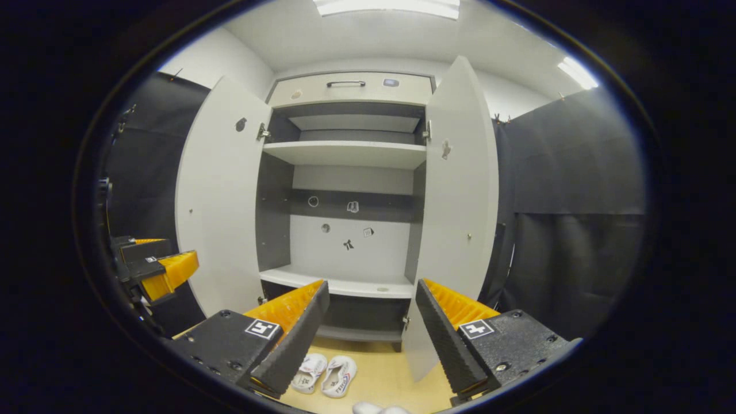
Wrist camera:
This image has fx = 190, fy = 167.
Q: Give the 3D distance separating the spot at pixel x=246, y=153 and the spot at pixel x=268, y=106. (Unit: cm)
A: 18.5 cm
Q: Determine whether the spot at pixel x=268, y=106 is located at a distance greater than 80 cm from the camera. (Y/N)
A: N
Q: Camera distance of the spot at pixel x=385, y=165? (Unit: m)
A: 0.651 m
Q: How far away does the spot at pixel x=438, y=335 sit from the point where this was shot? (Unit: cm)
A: 7.9 cm
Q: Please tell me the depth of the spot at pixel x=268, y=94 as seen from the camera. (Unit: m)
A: 0.409 m
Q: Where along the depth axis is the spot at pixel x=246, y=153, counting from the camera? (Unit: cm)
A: 36.7 cm
